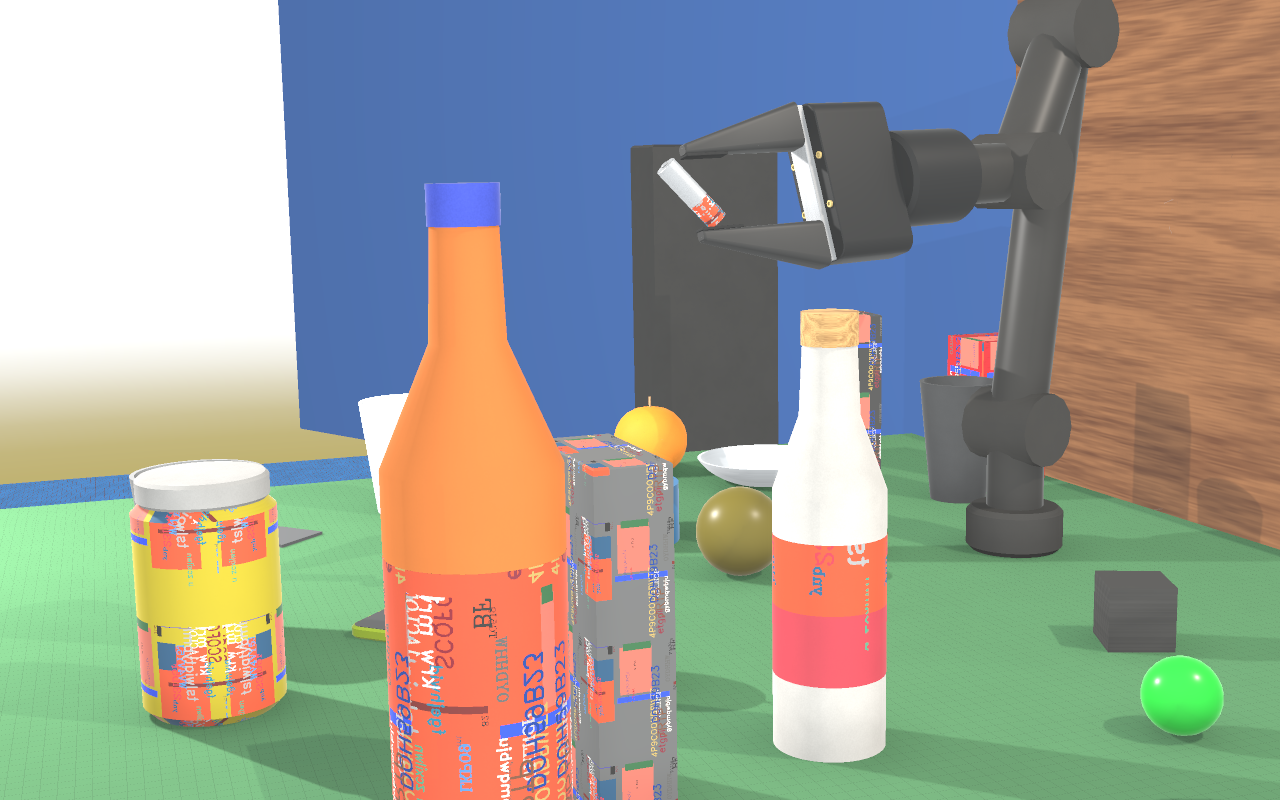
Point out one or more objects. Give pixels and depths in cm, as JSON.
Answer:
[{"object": "bottle", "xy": [829, 560], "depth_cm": 77.0}, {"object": "battery", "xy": [691, 192], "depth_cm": 96.9}]

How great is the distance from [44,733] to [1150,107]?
3.848 feet

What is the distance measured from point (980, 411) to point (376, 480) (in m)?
0.535

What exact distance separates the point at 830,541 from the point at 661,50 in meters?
3.959

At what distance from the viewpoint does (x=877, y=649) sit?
2.585ft

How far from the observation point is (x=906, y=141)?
3.435 ft

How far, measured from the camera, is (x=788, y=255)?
1002 millimetres

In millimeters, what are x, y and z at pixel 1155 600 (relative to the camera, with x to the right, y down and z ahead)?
(321, 125, 947)

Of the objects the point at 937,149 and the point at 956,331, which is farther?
the point at 956,331

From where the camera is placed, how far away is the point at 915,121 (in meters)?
4.001

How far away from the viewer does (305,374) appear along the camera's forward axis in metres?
6.030

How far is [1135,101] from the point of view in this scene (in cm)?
153.5

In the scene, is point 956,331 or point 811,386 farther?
point 956,331

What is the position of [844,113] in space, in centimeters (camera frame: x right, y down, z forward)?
(13.9, -19.5, 103.5)

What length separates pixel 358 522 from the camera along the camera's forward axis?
134.3 centimetres

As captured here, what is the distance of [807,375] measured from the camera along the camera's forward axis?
778mm

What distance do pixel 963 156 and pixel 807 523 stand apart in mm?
402

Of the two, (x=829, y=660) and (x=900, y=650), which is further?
(x=900, y=650)
